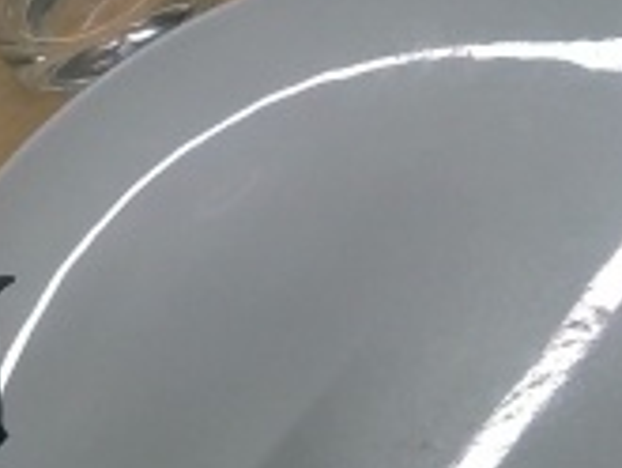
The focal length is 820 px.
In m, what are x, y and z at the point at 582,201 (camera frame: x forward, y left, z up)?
(0.159, -0.051, 0.006)

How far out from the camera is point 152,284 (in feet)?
0.55

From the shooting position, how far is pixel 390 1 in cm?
18.2

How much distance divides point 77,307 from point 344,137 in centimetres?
6.7

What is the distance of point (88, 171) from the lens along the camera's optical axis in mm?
175

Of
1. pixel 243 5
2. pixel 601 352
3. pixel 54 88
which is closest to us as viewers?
pixel 601 352

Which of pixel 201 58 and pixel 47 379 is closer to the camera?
pixel 47 379

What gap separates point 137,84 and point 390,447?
9.5 cm

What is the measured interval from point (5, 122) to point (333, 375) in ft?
0.41

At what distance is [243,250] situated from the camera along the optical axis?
0.17 m

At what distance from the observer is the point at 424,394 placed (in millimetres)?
146

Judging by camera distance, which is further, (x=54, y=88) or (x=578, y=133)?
(x=54, y=88)

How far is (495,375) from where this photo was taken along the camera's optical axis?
14.5 cm

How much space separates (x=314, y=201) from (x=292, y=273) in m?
0.02

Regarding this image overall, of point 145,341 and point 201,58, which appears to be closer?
point 145,341

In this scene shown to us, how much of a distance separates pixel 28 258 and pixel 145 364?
3.4 cm

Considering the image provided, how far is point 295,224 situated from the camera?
0.17m

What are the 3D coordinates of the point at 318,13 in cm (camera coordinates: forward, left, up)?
(18.4, -0.1, 4.9)

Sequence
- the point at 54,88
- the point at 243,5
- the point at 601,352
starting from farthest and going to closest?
the point at 54,88 → the point at 243,5 → the point at 601,352

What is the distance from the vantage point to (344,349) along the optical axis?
15.4 cm

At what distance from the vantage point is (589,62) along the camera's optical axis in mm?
170

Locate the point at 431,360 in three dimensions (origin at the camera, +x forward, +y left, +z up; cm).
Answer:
(14.9, -2.1, -2.3)

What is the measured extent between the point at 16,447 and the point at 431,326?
3.18 inches
